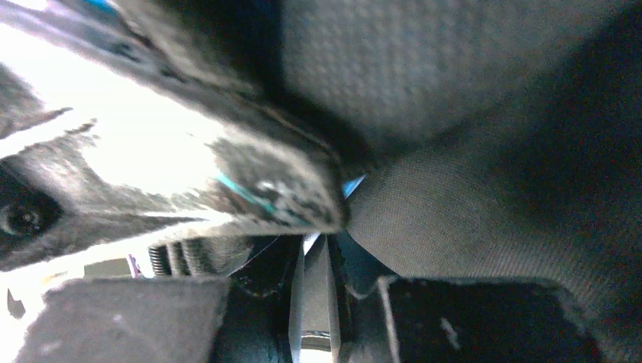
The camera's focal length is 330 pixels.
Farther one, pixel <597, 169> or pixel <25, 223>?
pixel <597, 169>
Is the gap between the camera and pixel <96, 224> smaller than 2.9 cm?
no
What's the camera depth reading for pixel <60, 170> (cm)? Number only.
5.8
